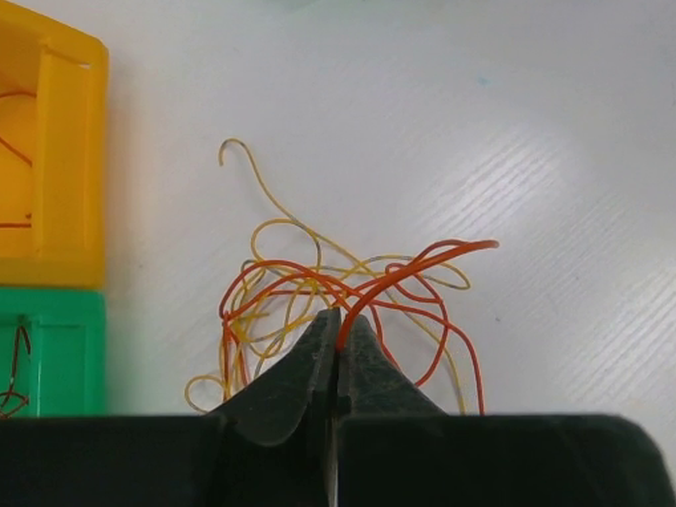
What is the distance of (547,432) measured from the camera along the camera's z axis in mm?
32

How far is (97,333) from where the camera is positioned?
22.8cm

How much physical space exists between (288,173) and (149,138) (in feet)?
0.25

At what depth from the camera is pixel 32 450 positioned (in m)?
0.03

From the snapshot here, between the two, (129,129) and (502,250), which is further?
(129,129)

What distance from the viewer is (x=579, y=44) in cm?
27.1

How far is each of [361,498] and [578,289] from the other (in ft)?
0.81

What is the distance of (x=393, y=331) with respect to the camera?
0.25 meters

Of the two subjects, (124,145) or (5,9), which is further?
(124,145)

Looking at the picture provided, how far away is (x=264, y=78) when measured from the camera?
10.90 inches

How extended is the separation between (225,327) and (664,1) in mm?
288

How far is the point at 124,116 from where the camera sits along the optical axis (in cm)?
27.7

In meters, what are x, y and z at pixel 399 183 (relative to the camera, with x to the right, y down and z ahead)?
(0.031, -0.035, 0.263)

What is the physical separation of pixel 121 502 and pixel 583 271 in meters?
0.26

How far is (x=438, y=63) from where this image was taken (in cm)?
27.3

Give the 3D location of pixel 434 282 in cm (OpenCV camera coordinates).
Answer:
(4.8, 1.4, 25.3)

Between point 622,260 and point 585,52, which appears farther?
point 585,52

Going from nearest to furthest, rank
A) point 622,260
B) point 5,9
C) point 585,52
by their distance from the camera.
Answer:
point 5,9 → point 622,260 → point 585,52

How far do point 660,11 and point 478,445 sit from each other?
1.064 ft

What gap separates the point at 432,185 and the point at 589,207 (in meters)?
0.08

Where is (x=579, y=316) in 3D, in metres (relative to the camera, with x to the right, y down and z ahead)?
(0.118, 0.031, 0.246)

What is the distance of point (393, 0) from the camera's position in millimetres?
281

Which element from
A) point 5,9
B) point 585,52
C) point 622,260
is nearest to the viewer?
point 5,9
